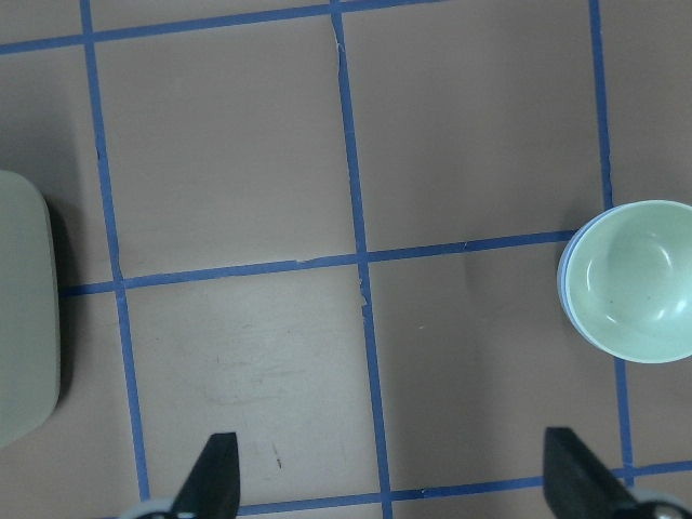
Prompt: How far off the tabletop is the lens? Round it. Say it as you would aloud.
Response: Forty-nine centimetres.

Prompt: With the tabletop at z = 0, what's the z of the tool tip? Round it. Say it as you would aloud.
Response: Thirty-three centimetres.

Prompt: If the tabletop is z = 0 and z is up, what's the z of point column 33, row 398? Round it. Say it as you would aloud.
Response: Five centimetres.

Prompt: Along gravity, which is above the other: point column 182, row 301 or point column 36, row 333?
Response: Point column 36, row 333.

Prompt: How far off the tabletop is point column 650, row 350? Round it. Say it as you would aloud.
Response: Five centimetres.

